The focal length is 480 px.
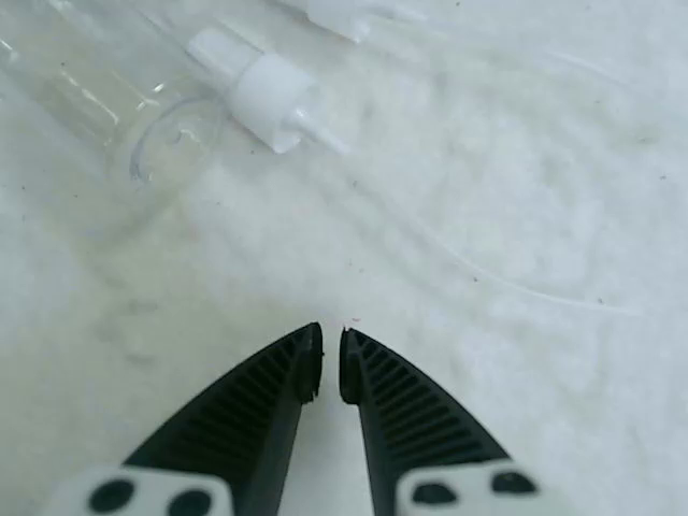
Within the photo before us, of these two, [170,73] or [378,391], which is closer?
[378,391]

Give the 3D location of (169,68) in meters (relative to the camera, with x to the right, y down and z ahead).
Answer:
(-0.059, -0.060, 0.153)

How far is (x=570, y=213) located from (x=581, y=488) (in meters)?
0.08

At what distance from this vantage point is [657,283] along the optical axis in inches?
5.57

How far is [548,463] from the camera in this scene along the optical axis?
5.32 inches

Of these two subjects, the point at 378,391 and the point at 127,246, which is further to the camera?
the point at 127,246

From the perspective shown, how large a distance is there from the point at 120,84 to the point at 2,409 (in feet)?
0.34

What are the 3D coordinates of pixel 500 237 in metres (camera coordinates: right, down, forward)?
(0.044, -0.006, 0.145)

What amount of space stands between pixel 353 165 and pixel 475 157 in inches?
1.48

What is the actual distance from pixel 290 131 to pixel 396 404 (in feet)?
0.28

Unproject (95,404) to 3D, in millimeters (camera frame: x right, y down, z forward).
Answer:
(-75, 42, 141)

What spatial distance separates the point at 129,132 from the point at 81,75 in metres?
0.03

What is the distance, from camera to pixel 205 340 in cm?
14.3

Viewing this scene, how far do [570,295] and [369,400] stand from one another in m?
0.07

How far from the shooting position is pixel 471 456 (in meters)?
0.09

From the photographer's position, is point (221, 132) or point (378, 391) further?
point (221, 132)

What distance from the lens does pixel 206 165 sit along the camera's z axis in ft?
0.50

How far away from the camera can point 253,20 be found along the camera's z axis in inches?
6.21

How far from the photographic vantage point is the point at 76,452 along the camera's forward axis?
139 millimetres

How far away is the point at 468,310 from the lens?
14.2 centimetres

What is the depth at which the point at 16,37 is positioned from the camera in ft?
0.51
